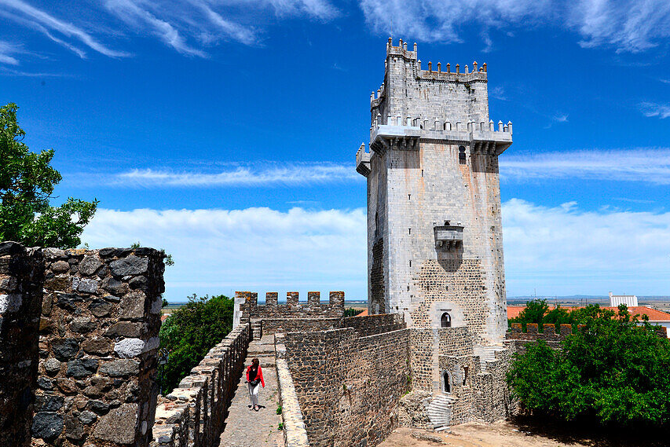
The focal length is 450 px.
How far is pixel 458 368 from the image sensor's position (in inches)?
829

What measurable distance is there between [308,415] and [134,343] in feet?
38.2

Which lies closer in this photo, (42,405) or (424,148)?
(42,405)

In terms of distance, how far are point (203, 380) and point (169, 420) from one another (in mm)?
2259

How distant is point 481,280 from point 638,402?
8.69m

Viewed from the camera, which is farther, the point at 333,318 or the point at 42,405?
the point at 333,318

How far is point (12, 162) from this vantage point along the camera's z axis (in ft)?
45.5

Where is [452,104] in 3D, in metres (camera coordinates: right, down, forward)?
(6.88, -6.94, 25.06)

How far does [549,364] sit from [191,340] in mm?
21001

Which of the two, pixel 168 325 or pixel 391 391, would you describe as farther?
pixel 168 325

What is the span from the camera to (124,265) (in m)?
3.57

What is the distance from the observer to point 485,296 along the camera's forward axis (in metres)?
23.6

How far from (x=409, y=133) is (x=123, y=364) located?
21.8m

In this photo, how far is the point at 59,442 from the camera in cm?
350

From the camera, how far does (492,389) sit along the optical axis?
21.9m

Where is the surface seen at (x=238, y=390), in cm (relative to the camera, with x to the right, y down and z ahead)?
(-279, 490, 1363)

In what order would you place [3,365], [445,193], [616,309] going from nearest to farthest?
[3,365]
[445,193]
[616,309]

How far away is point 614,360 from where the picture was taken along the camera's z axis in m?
19.0

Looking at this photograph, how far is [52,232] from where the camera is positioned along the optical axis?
14.4 metres

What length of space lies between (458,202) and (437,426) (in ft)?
36.9

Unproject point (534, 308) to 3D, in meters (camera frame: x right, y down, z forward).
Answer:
(15.52, 6.55, 33.79)

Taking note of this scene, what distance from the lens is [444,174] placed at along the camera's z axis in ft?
79.8

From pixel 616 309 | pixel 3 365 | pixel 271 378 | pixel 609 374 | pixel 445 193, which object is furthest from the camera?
pixel 616 309
